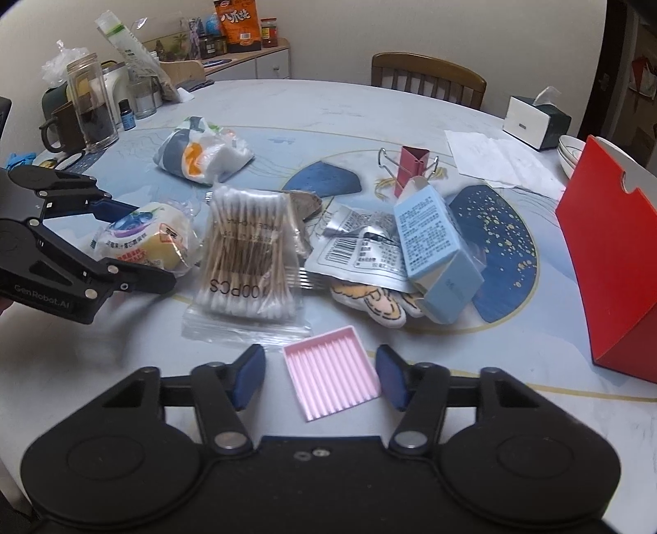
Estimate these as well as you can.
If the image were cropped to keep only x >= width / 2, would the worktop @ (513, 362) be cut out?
No
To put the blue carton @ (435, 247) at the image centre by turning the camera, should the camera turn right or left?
Right
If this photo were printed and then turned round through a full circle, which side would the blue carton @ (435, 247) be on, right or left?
Right
